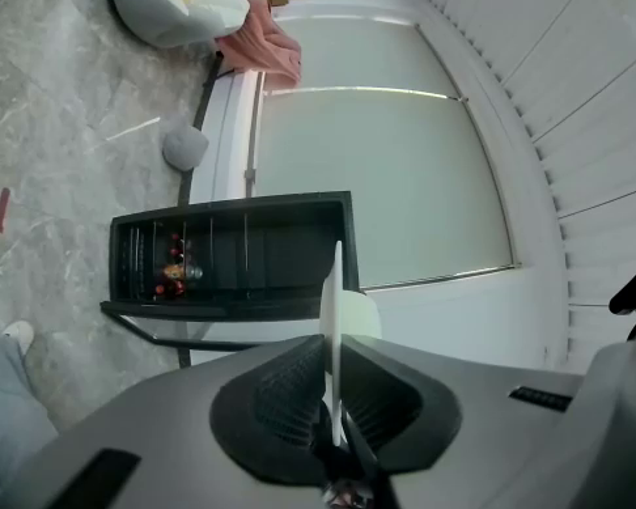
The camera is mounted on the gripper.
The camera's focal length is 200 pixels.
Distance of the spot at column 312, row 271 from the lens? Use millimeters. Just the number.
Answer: 869
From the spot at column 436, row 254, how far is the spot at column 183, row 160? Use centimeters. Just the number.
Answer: 170.8
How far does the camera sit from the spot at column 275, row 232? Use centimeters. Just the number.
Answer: 88.1
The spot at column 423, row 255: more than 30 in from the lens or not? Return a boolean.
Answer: true
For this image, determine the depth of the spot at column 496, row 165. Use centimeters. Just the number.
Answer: 121.2
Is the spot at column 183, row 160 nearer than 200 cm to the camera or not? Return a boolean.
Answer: true
